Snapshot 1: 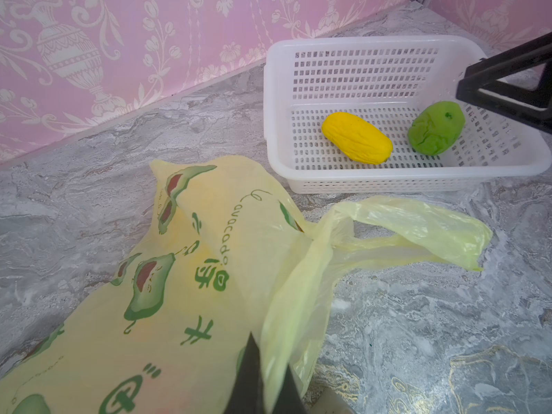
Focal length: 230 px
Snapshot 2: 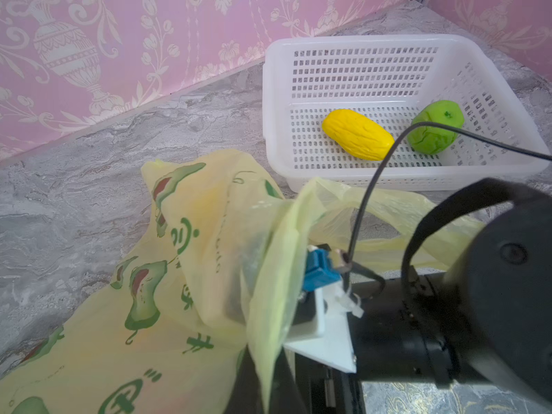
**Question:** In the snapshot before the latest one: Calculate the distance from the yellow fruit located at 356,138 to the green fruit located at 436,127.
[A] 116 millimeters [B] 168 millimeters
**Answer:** [A] 116 millimeters

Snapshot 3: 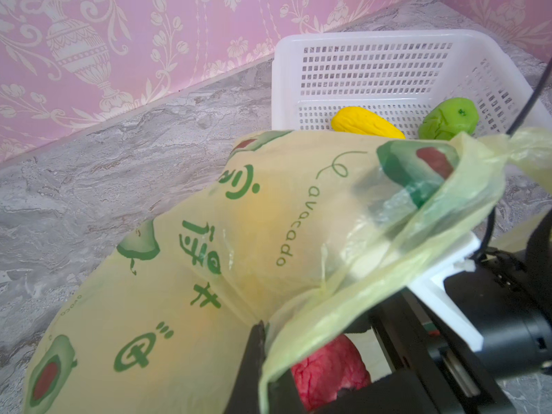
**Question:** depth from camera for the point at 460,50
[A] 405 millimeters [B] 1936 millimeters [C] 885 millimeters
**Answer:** [A] 405 millimeters

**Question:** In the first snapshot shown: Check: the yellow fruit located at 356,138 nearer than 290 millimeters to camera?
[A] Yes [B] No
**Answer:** [B] No

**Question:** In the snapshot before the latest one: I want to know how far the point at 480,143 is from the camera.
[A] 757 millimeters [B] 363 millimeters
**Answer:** [B] 363 millimeters

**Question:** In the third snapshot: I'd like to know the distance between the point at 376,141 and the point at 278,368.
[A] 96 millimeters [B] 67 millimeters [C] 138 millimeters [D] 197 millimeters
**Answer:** [A] 96 millimeters

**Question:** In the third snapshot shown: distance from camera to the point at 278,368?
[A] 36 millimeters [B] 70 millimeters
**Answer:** [B] 70 millimeters

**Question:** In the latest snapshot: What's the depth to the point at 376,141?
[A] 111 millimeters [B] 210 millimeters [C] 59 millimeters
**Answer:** [A] 111 millimeters

